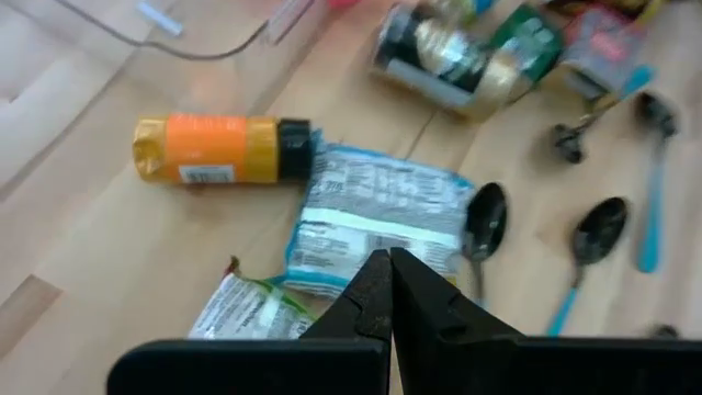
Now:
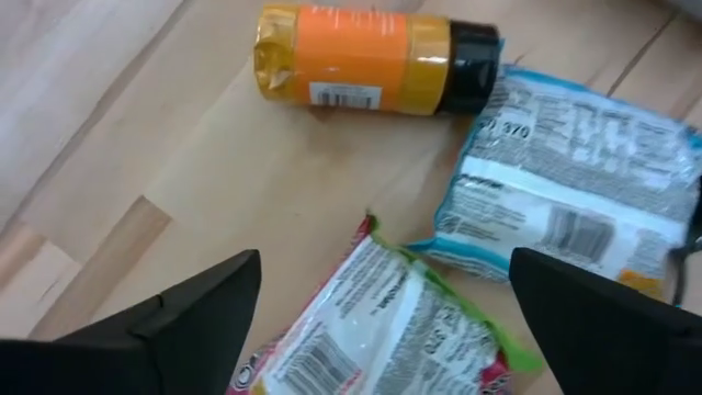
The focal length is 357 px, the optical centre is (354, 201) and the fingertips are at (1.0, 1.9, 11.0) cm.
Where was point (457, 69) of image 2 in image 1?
[283, 148]
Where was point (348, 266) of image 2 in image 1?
[215, 297]
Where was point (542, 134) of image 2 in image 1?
[352, 186]
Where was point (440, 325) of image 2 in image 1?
[294, 334]
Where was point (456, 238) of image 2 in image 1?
[304, 268]
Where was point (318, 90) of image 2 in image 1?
[186, 171]
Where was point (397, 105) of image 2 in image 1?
[247, 177]
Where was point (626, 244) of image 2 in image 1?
[419, 253]
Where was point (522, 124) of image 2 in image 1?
[338, 181]
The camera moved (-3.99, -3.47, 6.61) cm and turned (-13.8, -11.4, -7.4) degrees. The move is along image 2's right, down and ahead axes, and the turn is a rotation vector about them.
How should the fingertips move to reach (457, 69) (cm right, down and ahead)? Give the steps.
Same point in image 1: (283, 148)
Lens distortion: small
Without the rotation = (283, 148) rotated by (13.8, 11.4, 7.4) degrees = (366, 52)
Disparity in x = 366 - 457 = -91 px
Pixels from centre = 366 - 354 = 12 px
Depth = (focal length * move right - pixels from centre * move ahead) / disparity = (357 * (-3.99) - 12 * 6.61) / (-91) = (-1424.43 - 79.32) / (-91) = -1503.75 / (-91) = 16.5 cm
Right of the camera = (x - centre x) * depth / focal length = (457 - 354) * 16.5 / 357 = 4.8 cm
Down from the camera = (y - centre y) * depth / focal length = (69 - 201) * 16.5 / 357 = -6.1 cm
From the fingertips = (right, down, depth) - fingertips = (4.8, -6.1, 16.5) - (1.0, 1.9, 11.0) = (3.8, -8.0, 5.5) cm
Between the fingers? no
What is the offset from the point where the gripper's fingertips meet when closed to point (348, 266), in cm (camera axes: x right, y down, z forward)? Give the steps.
Same point in image 1: (215, 297)
Lens distortion: small
Without the rotation = (215, 297) rotated by (13.8, 11.4, 7.4) degrees = (290, 193)
Disparity in y = 193 - 266 = -73 px
Pixels from centre = 193 - 201 = -8 px
Depth = (focal length * move down - pixels from centre * move ahead) / disparity = (357 * (-3.47) - (-8) * 6.61) / (-73) = (-1238.79 - (-52.88)) / (-73) = -1185.91 / (-73) = 16.2 cm
Right of the camera = (x - centre x) * depth / focal length = (348 - 354) * 16.2 / 357 = -0.3 cm
Down from the camera = (y - centre y) * depth / focal length = (266 - 201) * 16.2 / 357 = 2.9 cm
From the fingertips = (right, down, depth) - fingertips = (-0.3, 2.9, 16.2) - (1.0, 1.9, 11.0) = (-1.3, 1.0, 5.2) cm
Between the fingers? no
